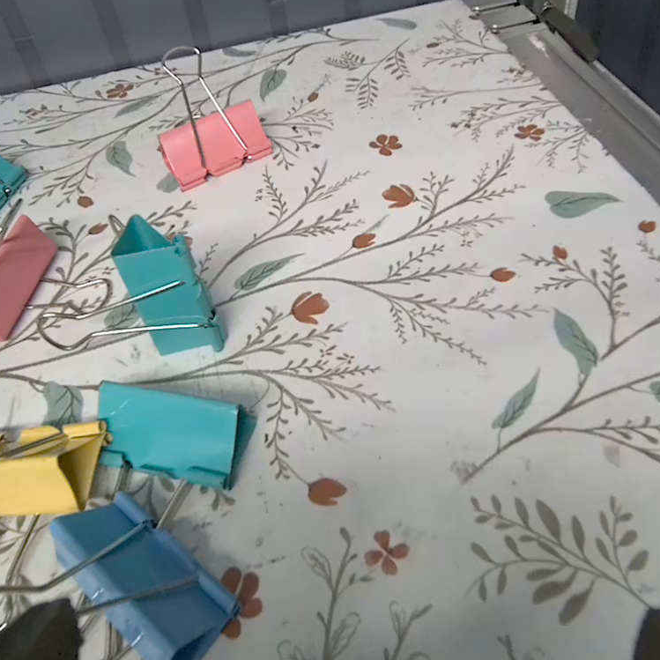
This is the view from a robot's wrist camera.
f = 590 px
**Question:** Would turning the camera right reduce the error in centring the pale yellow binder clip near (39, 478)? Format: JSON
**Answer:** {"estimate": "no"}

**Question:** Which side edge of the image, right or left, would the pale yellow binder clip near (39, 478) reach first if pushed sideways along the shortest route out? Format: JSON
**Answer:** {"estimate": "left"}

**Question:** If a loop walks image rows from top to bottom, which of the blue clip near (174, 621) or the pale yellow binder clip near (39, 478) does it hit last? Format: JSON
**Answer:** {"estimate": "the blue clip"}

